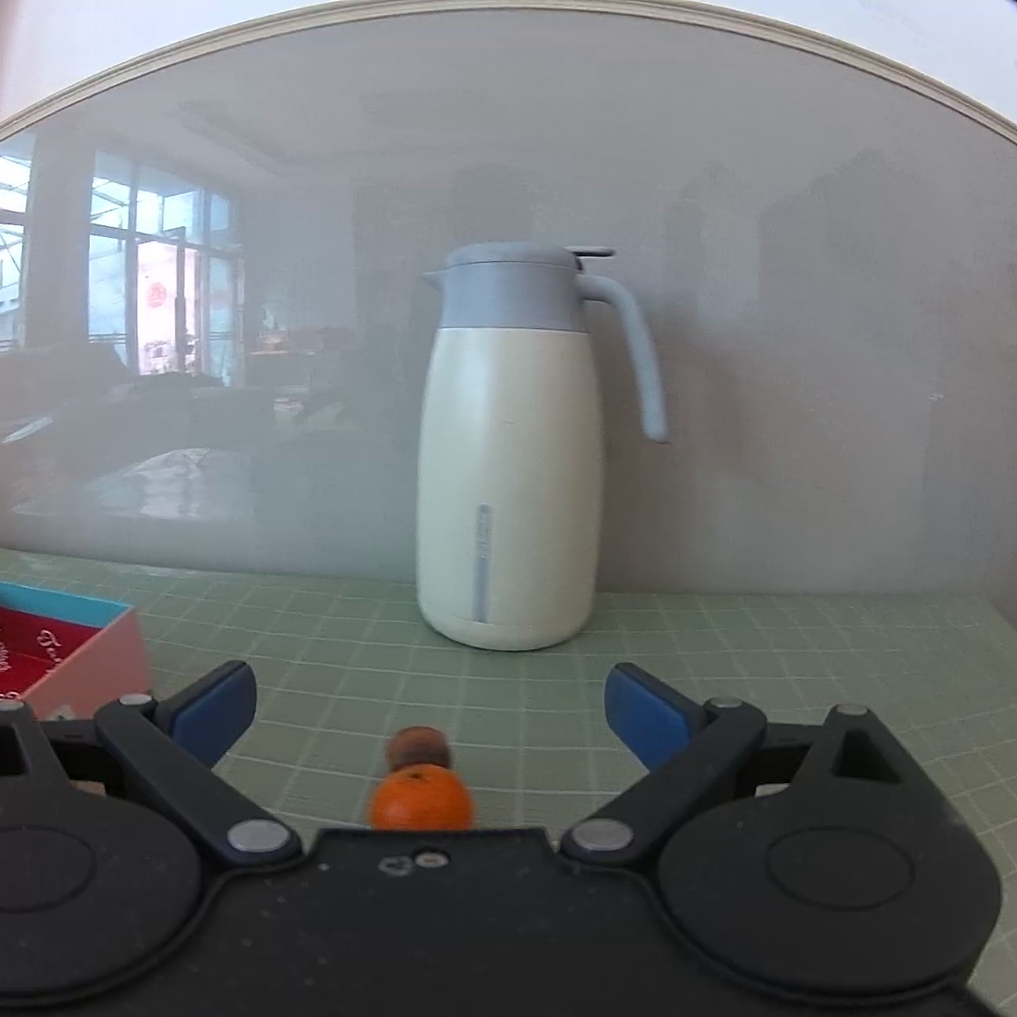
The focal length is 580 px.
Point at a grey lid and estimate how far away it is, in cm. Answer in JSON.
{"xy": [526, 252], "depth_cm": 32.1}
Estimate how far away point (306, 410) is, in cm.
49.3
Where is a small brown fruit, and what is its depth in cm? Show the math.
Location: (413, 746)
Edge pixels: (386, 750), (448, 746)
Span in the image = √((448 − 386)² + (750 − 746)²) = 62 px
Real span ≈ 2.8 cm
Distance from the camera = focal length × real span ÷ span in the image = 580 × 2.8 ÷ 62 = 26.2 cm
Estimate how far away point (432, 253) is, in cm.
43.8
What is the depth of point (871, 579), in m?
0.445
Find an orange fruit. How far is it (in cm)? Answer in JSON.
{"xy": [422, 795], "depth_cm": 21.0}
